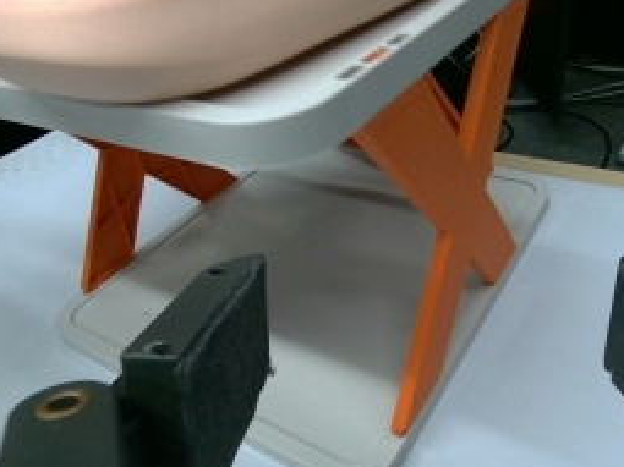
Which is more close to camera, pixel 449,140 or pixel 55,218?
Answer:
Between pixel 449,140 and pixel 55,218, the one closer to the camera is pixel 449,140.
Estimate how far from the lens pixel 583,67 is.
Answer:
The camera is separated from pixel 583,67 by 2028 millimetres.
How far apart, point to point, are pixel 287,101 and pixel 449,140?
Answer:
The 3D distance between pixel 287,101 and pixel 449,140 comes to 85 millimetres.
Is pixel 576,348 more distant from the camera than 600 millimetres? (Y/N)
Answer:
N
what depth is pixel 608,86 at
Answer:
In this image, the depth of pixel 608,86 is roughly 1846 millimetres.
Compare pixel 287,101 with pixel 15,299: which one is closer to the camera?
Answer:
Of pixel 15,299 and pixel 287,101, the one nearer the lens is pixel 287,101.
